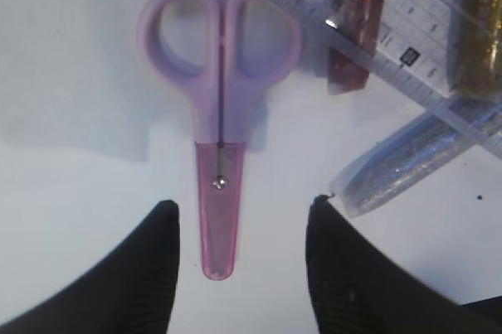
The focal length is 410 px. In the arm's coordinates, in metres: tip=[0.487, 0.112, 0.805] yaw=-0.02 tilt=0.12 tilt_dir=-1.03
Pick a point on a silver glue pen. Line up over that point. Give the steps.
Silver glue pen: at (419, 164)
Where the gripper would land: (237, 163)
Gap right in the image ≈ 0.067 m
Gap up in the image ≈ 0.000 m
Image right, in the arm's axes = (cos(yaw), sin(yaw)) = (cos(-0.02), sin(-0.02)) = (1.000, -0.020)
Image up, in the arm's axes = (-sin(yaw), cos(yaw)) = (0.020, 1.000)
Move = gap right × image right + gap up × image up = 0.067 × (1.000, -0.020) + 0.000 × (0.020, 1.000) = (0.067, -0.001) m
Target = tip + move = (0.487, 0.112) + (0.067, -0.001) = (0.554, 0.111) m
Distance to move = √(0.067² + (-0.001)²) = 0.067 m
Lined up to begin with (within 0.02 m)? 0.067 ≥ 0.02, so no
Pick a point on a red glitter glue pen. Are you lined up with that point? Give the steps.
Red glitter glue pen: at (357, 11)
Where the gripper would land: (237, 163)
Gap right in the image ≈ 0.035 m
Gap up in the image ≈ 0.057 m
Image right, in the arm's axes = (cos(yaw), sin(yaw)) = (cos(-0.02), sin(-0.02)) = (1.000, -0.020)
Image up, in the arm's axes = (-sin(yaw), cos(yaw)) = (0.020, 1.000)
Move = gap right × image right + gap up × image up = 0.035 × (1.000, -0.020) + 0.057 × (0.020, 1.000) = (0.036, 0.056) m
Target = tip + move = (0.487, 0.112) + (0.036, 0.056) = (0.523, 0.168) m
Distance to move = √(0.036² + 0.056²) = 0.067 m
Lined up (within 0.02 m)? 0.067 ≥ 0.02, so no
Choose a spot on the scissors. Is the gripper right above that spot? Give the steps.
Scissors: at (220, 118)
Where the gripper would land: (237, 163)
Gap right in the image ≈ -0.006 m
Gap up in the image ≈ 0.018 m
Image right, in the arm's axes = (cos(yaw), sin(yaw)) = (cos(-0.02), sin(-0.02)) = (1.000, -0.020)
Image up, in the arm's axes = (-sin(yaw), cos(yaw)) = (0.020, 1.000)
Move = gap right × image right + gap up × image up = -0.006 × (1.000, -0.020) + 0.018 × (0.020, 1.000) = (-0.006, 0.018) m
Target = tip + move = (0.487, 0.112) + (-0.006, 0.018) = (0.481, 0.130) m
Distance to move = √((-0.006)² + 0.018²) = 0.019 m
Lined up (within 0.02 m)? 0.019 < 0.02, so yes
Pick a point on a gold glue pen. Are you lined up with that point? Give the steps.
Gold glue pen: at (481, 11)
Where the gripper would land: (237, 163)
Gap right in the image ≈ 0.076 m
Gap up in the image ≈ 0.056 m
Image right, in the arm's axes = (cos(yaw), sin(yaw)) = (cos(-0.02), sin(-0.02)) = (1.000, -0.020)
Image up, in the arm's axes = (-sin(yaw), cos(yaw)) = (0.020, 1.000)
Move = gap right × image right + gap up × image up = 0.076 × (1.000, -0.020) + 0.056 × (0.020, 1.000) = (0.077, 0.054) m
Target = tip + move = (0.487, 0.112) + (0.077, 0.054) = (0.564, 0.166) m
Distance to move = √(0.077² + 0.054²) = 0.094 m
Lined up (within 0.02 m)? 0.094 ≥ 0.02, so no
